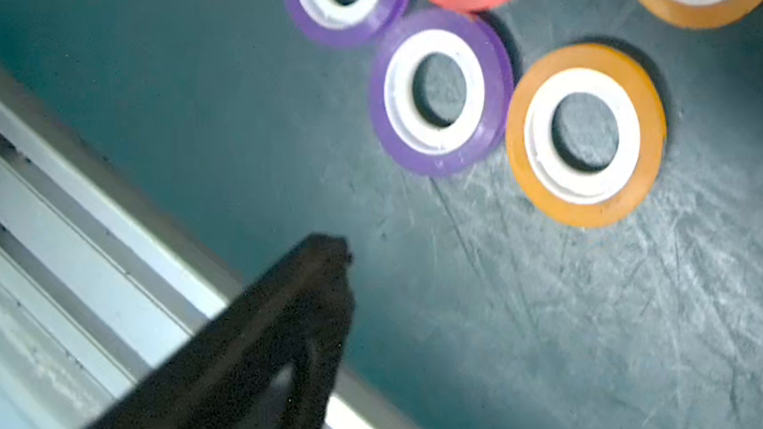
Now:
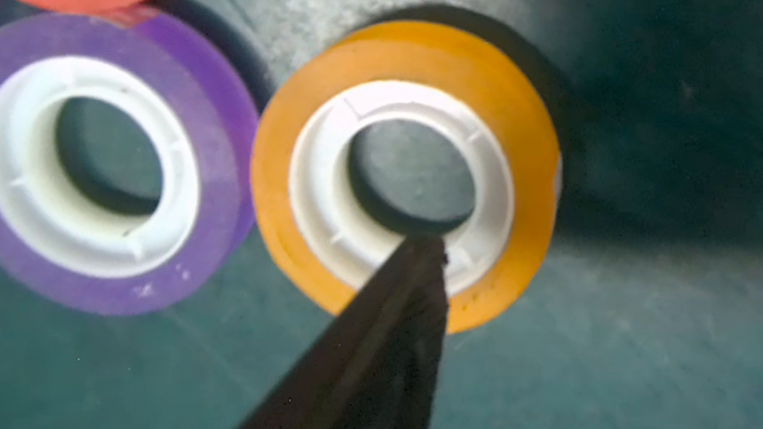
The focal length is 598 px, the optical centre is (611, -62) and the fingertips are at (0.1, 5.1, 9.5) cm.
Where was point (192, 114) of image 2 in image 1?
[488, 71]
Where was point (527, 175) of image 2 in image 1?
[647, 136]
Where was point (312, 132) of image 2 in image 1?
[542, 93]
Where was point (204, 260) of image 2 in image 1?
[472, 154]
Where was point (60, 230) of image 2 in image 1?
[405, 124]
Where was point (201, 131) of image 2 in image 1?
[491, 81]
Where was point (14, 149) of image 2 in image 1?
[399, 76]
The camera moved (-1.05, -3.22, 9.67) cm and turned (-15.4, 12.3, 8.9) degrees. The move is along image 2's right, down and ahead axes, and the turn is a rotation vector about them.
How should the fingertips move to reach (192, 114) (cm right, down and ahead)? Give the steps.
Match in image 1: (488, 71)
Lens distortion: small
Corrected for the turn = (488, 71) rotated by (15.4, -12.3, -8.9) degrees = (362, -60)
Parallax in y = -60 - 114 = -174 px
Pixels from centre = -60 - (-62) = 2 px
Depth = (focal length * move down - pixels from centre * move ahead) / parallax = (598 * (-3.22) - 2 * 9.67) / (-174) = (-1925.56 - 19.34) / (-174) = -1944.9 / (-174) = 11.2 cm
Right of the camera: about -7.9 cm
Down from the camera: about 3.1 cm
From the fingertips = (right, down, depth) - fingertips = (-7.9, 3.1, 11.2) - (0.1, 5.1, 9.5) = (-8.0, -2.0, 1.7) cm
Between the fingers? no
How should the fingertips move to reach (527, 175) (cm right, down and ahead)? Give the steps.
Match in image 1: (647, 136)
Lens distortion: small
Corrected for the turn = (647, 136) rotated by (15.4, -12.3, -8.9) degrees = (536, -29)
Parallax in y = -29 - 175 = -204 px
Pixels from centre = -29 - (-62) = 33 px
Depth = (focal length * move down - pixels from centre * move ahead) / parallax = (598 * (-3.22) - 33 * 9.67) / (-204) = (-1925.56 - 319.11) / (-204) = -2244.67 / (-204) = 11.0 cm
Right of the camera: about -1.6 cm
Down from the camera: about 4.1 cm
From the fingertips = (right, down, depth) - fingertips = (-1.6, 4.1, 11.0) - (0.1, 5.1, 9.5) = (-1.7, -1.0, 1.5) cm
Between the fingers? no
